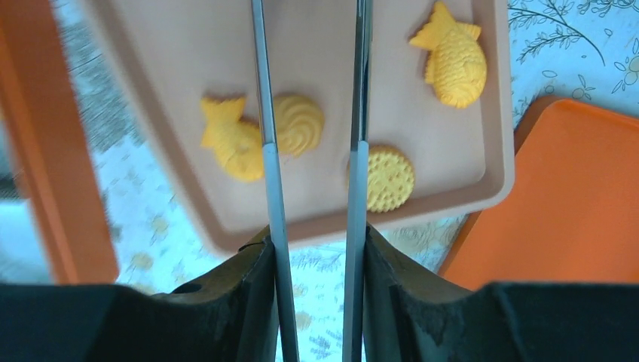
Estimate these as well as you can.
Suppose the camera were aimed squarely at the fish-shaped cookie at pixel (447, 37). Which way, left or right, should it pan to center the swirl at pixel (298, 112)?
Answer: left
If a cloth were dragged sideways across the view toward the left, which would be the final one it met, the swirl or the fish-shaped cookie at pixel (447, 37)?
Answer: the swirl
